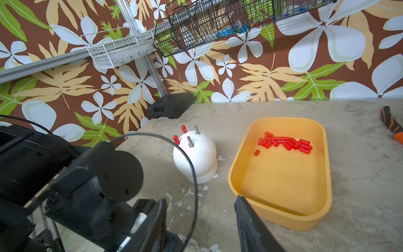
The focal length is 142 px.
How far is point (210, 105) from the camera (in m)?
0.747
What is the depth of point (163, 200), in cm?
9.4
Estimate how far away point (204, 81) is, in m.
0.760
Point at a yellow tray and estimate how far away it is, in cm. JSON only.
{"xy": [283, 220], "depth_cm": 22.7}
